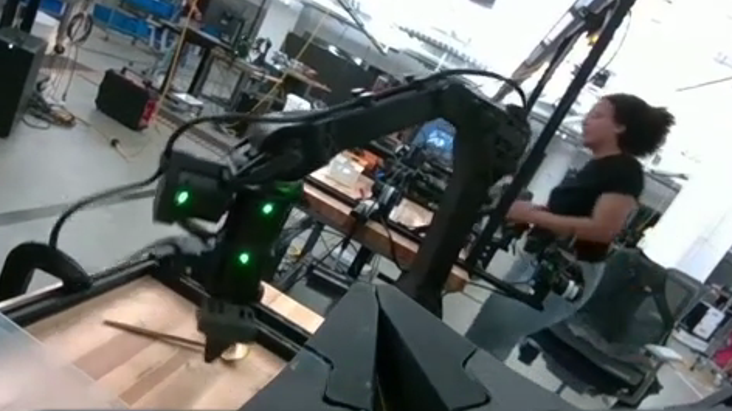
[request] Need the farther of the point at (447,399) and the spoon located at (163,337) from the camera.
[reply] The spoon located at (163,337).
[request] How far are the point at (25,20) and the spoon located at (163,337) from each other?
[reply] About 4.01 metres.
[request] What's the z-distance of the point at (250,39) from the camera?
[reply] About 5.50 metres.
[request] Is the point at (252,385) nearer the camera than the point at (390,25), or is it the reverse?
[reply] The point at (252,385).
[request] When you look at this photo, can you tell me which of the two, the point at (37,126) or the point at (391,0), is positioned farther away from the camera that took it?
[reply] The point at (391,0).
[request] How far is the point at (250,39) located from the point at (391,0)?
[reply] About 1.58 metres.
